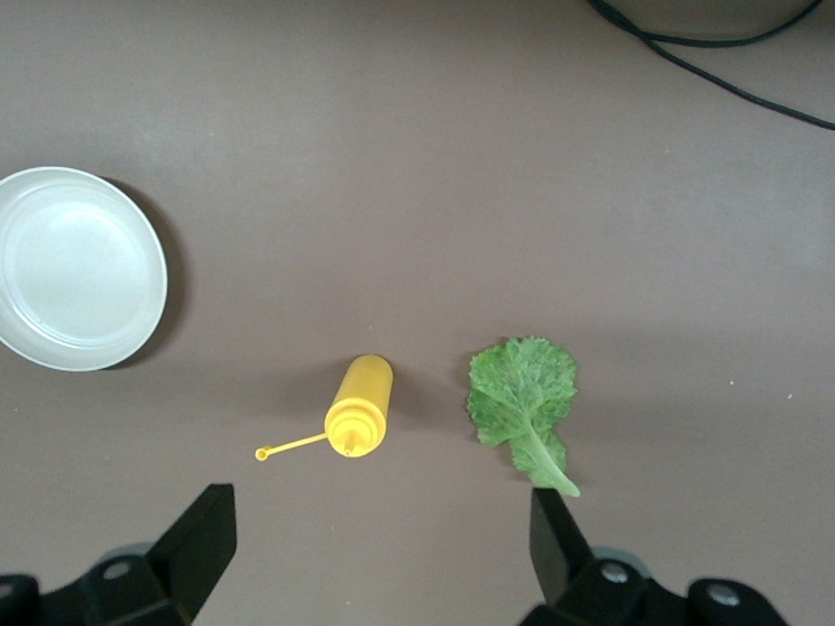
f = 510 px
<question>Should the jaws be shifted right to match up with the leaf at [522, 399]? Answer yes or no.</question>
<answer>yes</answer>
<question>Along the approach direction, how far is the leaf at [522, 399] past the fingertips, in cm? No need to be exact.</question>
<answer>Roughly 33cm.</answer>
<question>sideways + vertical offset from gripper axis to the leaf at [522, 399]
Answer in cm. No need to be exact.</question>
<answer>12cm to the right, then 6cm down.</answer>
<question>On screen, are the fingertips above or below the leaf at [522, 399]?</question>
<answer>Below.</answer>
